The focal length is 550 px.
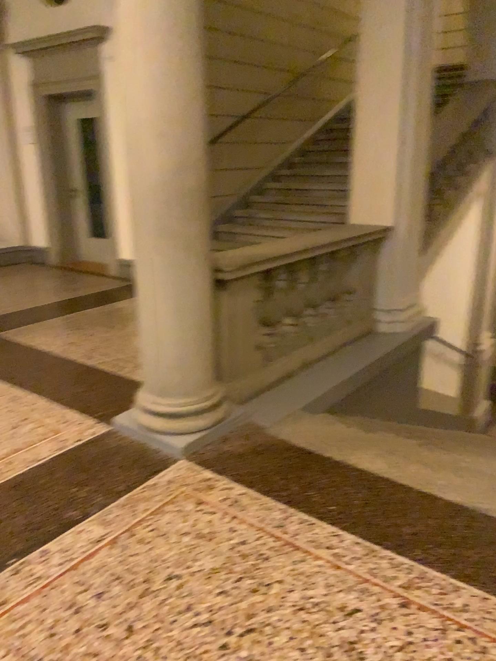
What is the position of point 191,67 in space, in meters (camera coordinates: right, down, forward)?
(-0.24, -1.12, 2.40)

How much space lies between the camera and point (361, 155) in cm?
449

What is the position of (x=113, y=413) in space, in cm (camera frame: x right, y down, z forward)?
(-78, 53, 322)

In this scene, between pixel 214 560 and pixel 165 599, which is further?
pixel 214 560

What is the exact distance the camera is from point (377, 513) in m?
2.29

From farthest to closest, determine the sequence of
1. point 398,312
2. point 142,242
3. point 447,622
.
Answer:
point 398,312 → point 142,242 → point 447,622

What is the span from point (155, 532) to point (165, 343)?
3.06 ft

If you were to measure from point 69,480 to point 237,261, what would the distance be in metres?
1.41

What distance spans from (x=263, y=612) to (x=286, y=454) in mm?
996

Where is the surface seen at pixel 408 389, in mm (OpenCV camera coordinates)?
(1332, 551, 4539)

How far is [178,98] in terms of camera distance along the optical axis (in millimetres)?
2436

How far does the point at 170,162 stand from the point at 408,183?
2.51m

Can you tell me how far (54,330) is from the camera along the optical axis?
4.67 m

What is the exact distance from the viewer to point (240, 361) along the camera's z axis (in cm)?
324

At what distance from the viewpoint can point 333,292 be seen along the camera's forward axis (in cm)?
402

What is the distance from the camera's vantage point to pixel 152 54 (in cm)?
240

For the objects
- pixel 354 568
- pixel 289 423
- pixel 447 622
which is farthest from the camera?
pixel 289 423

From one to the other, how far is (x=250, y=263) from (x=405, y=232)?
6.46 ft

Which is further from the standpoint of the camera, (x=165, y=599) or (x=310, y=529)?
(x=310, y=529)

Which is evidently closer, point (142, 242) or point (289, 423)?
point (142, 242)

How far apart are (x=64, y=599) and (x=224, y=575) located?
1.81ft

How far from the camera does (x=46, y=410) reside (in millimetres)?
3266

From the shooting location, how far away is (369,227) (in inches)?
170
